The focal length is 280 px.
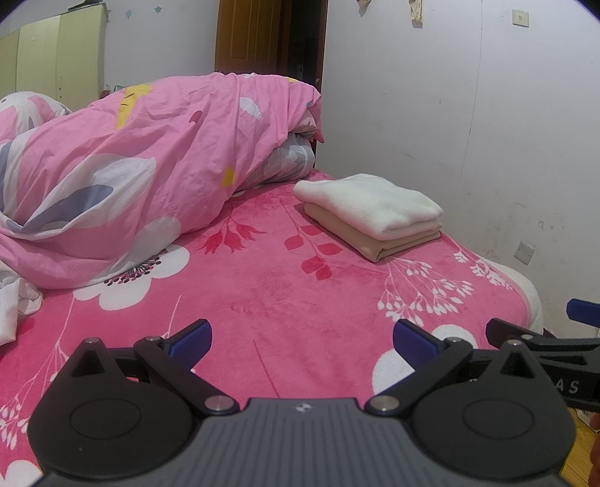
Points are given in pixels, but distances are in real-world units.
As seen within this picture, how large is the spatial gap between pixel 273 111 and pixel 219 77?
0.212 metres

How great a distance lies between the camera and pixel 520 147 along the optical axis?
89.8 centimetres

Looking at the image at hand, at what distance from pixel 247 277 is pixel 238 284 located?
0.024 m

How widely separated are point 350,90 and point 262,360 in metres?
1.884

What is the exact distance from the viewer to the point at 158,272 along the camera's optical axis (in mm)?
474

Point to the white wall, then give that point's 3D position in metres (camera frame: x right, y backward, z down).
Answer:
(468, 112), at (0.816, -1.058, -0.713)

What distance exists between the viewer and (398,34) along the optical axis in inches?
46.47

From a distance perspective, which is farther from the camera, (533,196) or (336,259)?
(533,196)

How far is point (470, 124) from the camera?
107.6cm

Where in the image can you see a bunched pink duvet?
(131,180)

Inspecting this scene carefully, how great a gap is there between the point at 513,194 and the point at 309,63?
199.9 centimetres

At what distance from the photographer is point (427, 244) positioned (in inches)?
23.56

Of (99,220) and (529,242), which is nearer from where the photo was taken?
(99,220)

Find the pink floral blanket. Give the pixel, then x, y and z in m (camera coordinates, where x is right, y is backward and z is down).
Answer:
(262,284), at (-0.067, -0.469, 0.046)

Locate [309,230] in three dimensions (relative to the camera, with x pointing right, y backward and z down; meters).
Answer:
(0.017, -0.646, -0.062)

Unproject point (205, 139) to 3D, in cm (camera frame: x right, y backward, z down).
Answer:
(-22.5, -58.7, -27.6)

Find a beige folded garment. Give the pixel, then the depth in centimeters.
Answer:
(359, 235), 54.8 centimeters

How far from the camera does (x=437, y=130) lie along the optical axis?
4.102ft

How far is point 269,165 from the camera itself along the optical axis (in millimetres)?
793

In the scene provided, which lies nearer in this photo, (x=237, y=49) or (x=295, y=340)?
(x=295, y=340)

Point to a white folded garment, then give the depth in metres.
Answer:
(369,204), 0.527 metres

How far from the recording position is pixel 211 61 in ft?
6.491
